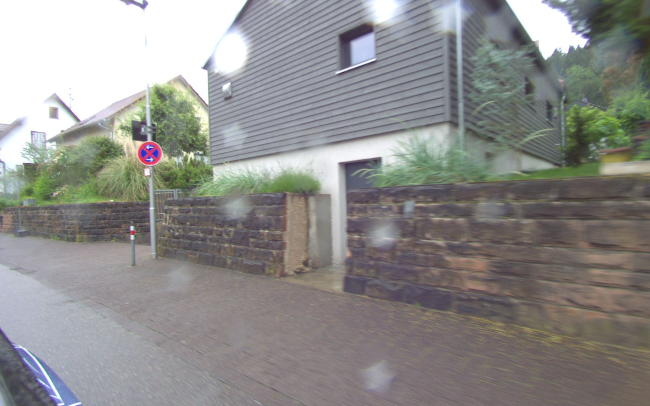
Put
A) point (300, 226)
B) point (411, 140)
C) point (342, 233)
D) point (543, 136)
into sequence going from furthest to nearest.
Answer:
point (543, 136)
point (342, 233)
point (300, 226)
point (411, 140)

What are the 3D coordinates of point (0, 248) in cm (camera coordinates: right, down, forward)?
(-1203, 163, 1272)

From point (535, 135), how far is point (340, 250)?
7018 mm

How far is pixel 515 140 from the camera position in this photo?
435 centimetres

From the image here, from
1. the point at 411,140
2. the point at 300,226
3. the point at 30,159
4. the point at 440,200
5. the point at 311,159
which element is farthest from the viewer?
the point at 30,159

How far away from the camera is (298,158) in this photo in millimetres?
7599

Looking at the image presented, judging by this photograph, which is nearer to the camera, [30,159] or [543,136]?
[543,136]

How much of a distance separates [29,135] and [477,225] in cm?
3928

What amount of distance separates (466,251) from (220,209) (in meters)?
4.97

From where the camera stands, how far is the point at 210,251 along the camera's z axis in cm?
719

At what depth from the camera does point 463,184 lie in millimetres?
3987

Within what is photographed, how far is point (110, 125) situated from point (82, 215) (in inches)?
447

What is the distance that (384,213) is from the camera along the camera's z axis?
461 centimetres

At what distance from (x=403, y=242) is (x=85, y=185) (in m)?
17.3

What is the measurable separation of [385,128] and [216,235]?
13.0 feet

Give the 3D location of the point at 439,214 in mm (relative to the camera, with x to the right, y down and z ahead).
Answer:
(1359, 133, 4119)

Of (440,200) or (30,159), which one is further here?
(30,159)

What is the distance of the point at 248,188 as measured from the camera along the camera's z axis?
23.8 ft

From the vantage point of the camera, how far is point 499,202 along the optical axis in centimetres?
376

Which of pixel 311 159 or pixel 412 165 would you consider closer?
pixel 412 165

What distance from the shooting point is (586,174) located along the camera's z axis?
483 cm

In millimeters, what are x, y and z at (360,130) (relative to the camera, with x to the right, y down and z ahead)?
(652, -1289, 6357)

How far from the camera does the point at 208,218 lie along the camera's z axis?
7.42 metres
